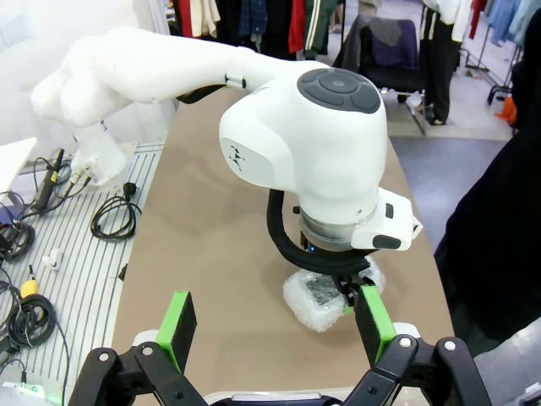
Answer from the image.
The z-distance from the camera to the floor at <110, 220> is 80.6 centimetres.
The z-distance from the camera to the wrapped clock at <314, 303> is 42.7 centimetres.
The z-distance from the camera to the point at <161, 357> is 8.9 centimetres.
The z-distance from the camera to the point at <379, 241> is 31.2 centimetres.
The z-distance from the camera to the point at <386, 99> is 247.2 centimetres.
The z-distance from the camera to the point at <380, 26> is 187.2 centimetres.
